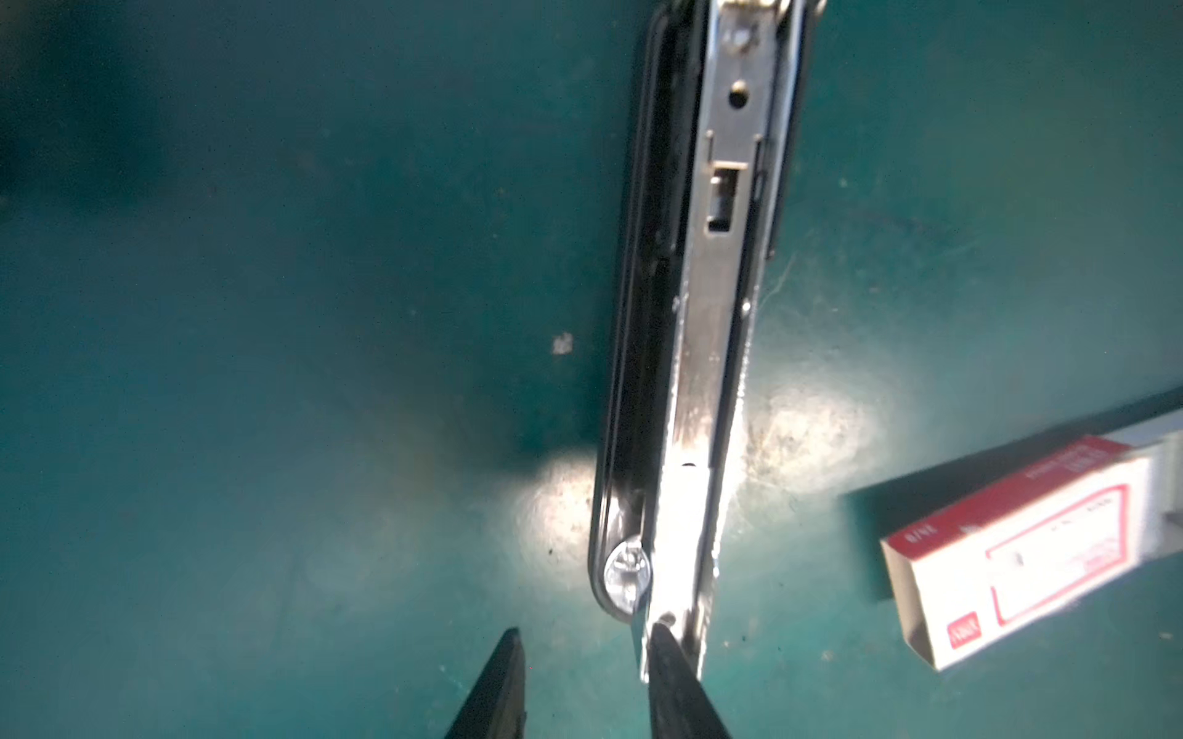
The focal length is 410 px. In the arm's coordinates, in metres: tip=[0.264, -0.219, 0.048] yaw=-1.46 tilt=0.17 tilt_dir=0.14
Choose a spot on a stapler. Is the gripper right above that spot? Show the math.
Stapler: pixel (707, 358)
Where the gripper would land: (582, 525)
Error right in the picture ≈ 0.028 m
Error up in the picture ≈ 0.056 m
Picture right, in the arm's axes = (cos(yaw), sin(yaw)) = (cos(-1.46), sin(-1.46)) = (0.111, -0.994)
Picture up, in the arm's axes = (-sin(yaw), cos(yaw)) = (0.994, 0.111)
Move = error right × picture right + error up × picture up = 0.028 × (0.111, -0.994) + 0.056 × (0.994, 0.111) = (0.059, -0.022) m
Goal = tip + move = (0.264, -0.219) + (0.059, -0.022) = (0.323, -0.241) m
Distance to move = √(0.059² + (-0.022)²) = 0.063 m
Lined up (within 0.02 m)? 0.063 ≥ 0.02, so no
